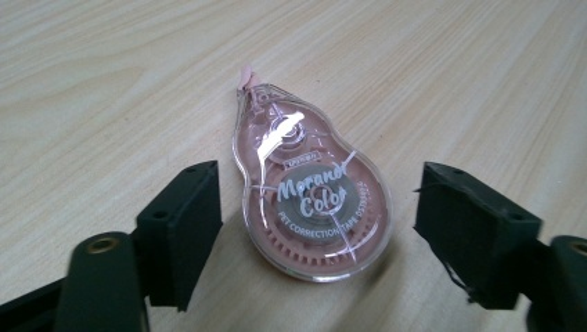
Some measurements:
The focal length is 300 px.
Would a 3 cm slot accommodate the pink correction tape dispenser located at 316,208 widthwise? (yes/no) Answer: No.
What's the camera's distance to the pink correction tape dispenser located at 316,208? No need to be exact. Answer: Roughly 10 cm.
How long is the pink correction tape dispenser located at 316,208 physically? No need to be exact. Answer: Roughly 7 cm.
